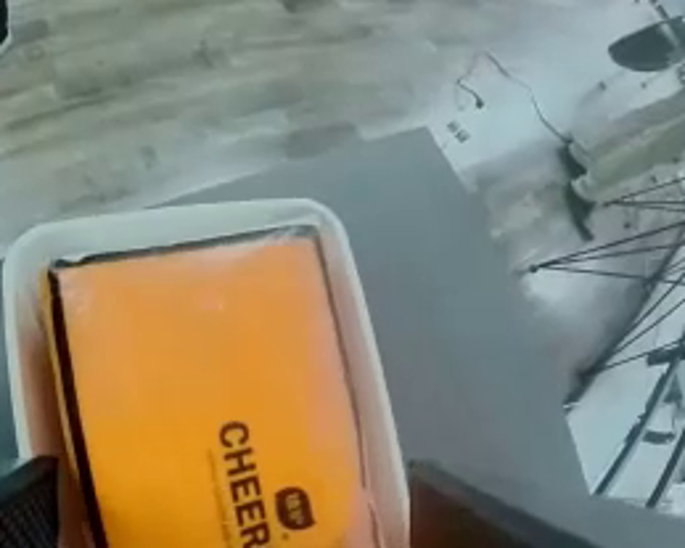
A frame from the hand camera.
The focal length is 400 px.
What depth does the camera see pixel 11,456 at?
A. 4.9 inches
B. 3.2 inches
A. 4.9 inches
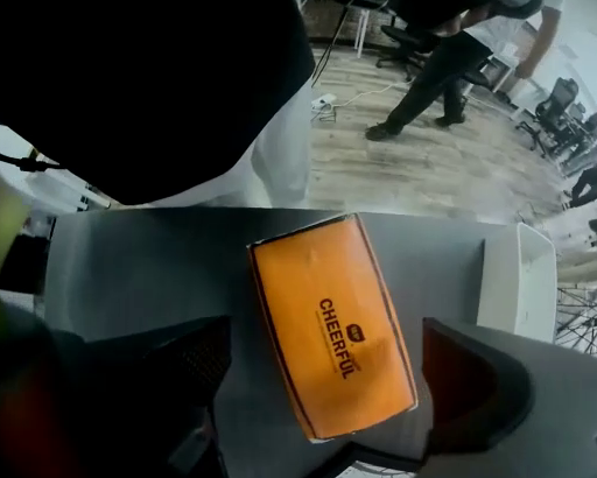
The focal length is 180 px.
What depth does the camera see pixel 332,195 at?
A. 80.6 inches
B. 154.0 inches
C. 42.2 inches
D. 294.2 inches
C. 42.2 inches
